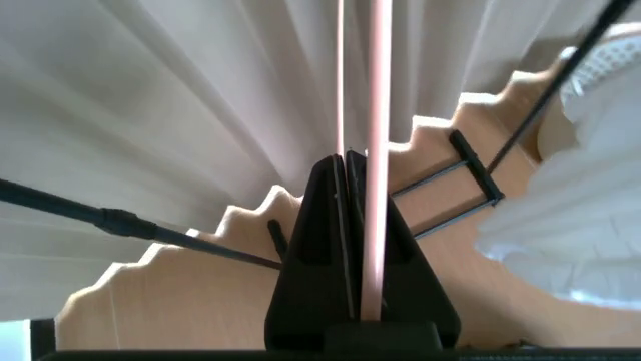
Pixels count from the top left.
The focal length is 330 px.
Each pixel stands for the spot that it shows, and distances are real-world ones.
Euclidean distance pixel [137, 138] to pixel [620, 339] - 136.4 cm.
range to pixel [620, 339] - 92.3 cm.
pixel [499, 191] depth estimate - 110.4 cm.
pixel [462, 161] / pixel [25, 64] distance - 117.2 cm.
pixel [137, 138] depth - 69.4 cm.
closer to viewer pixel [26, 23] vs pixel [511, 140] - Pixel [26, 23].
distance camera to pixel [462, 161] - 117.3 cm.
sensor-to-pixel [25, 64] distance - 46.9 cm.
